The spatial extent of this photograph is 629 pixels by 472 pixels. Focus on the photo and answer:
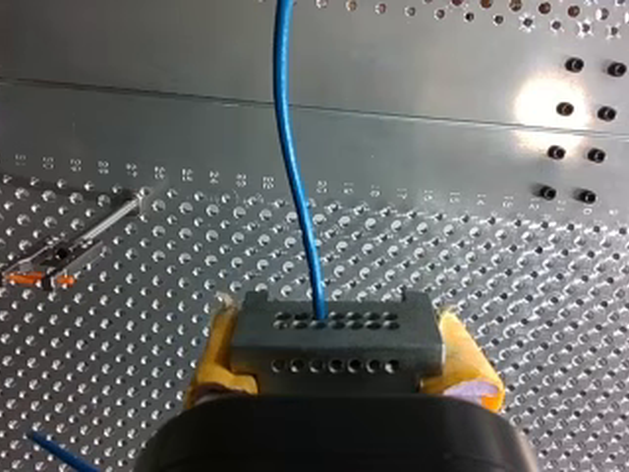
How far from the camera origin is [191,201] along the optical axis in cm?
44.5

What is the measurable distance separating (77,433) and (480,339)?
34.6 centimetres

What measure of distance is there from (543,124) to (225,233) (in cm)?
24.6

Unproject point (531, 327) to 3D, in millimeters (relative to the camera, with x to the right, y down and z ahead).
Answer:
(174, 73, 471)

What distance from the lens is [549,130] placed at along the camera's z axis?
42.8 centimetres

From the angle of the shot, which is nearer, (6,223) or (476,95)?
(476,95)

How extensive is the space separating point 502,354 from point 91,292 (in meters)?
0.33

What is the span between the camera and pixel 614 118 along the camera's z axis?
41.9 cm

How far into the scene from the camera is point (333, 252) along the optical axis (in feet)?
1.49

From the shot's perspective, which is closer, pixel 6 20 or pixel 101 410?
pixel 6 20

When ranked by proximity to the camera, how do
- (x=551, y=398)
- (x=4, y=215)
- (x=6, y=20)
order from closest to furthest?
(x=6, y=20) → (x=4, y=215) → (x=551, y=398)

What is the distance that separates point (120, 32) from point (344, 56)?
6.05 inches

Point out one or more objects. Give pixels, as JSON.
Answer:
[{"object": "connector", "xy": [337, 345]}]

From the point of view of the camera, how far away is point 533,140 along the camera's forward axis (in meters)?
0.43

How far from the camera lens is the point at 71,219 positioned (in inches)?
17.74

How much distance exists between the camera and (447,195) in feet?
1.45

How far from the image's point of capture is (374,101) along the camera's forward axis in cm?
42.2

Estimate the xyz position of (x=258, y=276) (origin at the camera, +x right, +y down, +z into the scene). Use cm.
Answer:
(-4.4, 3.2, 46.1)
